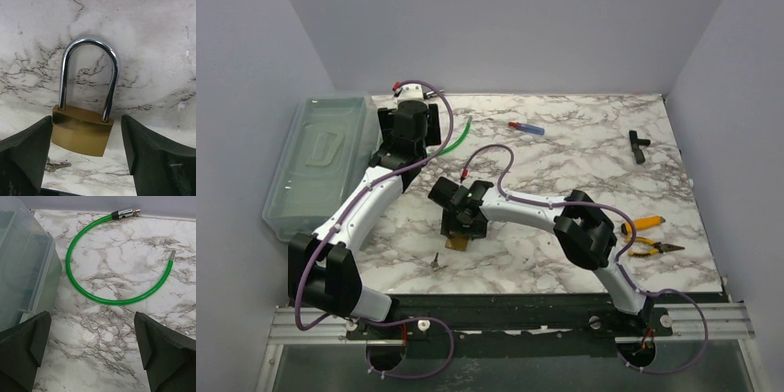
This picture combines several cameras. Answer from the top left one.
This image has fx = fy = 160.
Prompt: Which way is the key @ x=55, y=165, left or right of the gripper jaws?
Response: left

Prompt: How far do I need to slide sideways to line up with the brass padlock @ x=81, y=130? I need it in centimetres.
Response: left: 0.6 cm

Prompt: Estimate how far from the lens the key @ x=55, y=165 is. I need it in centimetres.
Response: 21.5 cm

